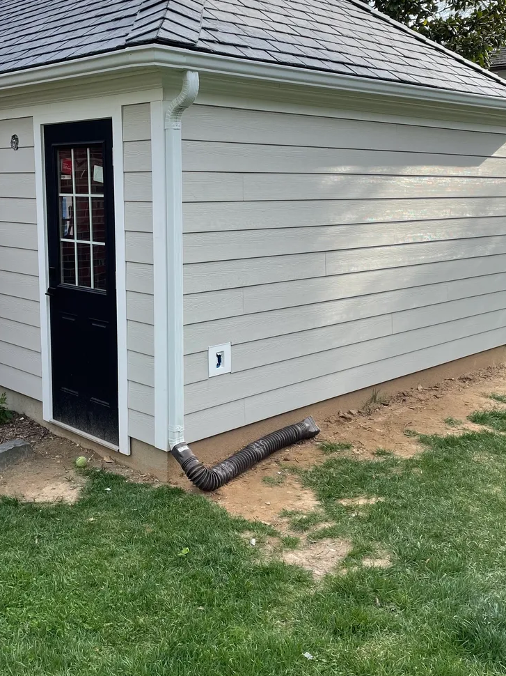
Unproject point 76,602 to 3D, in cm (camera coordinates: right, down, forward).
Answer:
(-79, 117, 338)

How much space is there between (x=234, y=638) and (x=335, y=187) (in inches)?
139

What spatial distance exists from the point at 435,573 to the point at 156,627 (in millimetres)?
1363

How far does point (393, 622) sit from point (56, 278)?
3.38 m

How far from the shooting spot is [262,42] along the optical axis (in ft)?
15.5

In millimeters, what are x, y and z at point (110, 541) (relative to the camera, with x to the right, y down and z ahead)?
(-759, 1072, 3991)

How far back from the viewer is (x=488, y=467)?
5.17 m

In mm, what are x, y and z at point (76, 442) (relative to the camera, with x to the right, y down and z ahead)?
(-1299, 763, 5447)

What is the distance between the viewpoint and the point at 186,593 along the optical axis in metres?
3.47

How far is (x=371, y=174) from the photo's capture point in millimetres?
5937

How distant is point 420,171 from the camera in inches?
255

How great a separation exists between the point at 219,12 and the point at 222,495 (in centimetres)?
318

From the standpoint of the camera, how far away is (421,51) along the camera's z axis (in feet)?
22.9

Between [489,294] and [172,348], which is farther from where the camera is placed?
[489,294]

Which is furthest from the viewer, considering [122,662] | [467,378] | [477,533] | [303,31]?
[467,378]

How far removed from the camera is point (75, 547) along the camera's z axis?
391 centimetres

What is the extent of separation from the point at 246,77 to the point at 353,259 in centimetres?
199

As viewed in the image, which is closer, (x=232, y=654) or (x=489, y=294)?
(x=232, y=654)

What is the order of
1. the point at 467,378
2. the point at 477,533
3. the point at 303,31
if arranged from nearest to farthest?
the point at 477,533
the point at 303,31
the point at 467,378

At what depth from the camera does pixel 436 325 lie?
7039 mm

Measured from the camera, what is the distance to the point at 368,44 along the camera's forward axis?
6194 millimetres

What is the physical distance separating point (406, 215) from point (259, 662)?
438cm

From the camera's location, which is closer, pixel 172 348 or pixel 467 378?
pixel 172 348
